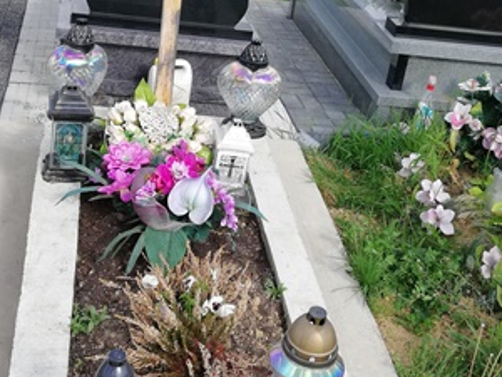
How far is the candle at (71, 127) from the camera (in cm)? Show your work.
Endpoints: (72, 85), (66, 180)
Real size ≈ 28.7 cm
Apparent size = √((72 - 66)² + (180 - 85)²) = 95 px
Focal length ≈ 900 px
Distance from the camera = focal length × real size / apparent size = 900 × 28.7 / 95 = 271.9 cm
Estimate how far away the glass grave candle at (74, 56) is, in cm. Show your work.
Endpoints: (86, 18), (86, 99)
Real size ≈ 26.9 cm
Apparent size = 99 - 18 = 81 px
Distance from the camera = focal length × real size / apparent size = 900 × 26.9 / 81 = 298.9 cm
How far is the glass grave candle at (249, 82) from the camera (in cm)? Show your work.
Endpoints: (253, 38), (253, 139)
Real size ≈ 35.7 cm
Apparent size = 139 - 38 = 101 px
Distance from the camera = focal length × real size / apparent size = 900 × 35.7 / 101 = 318.1 cm
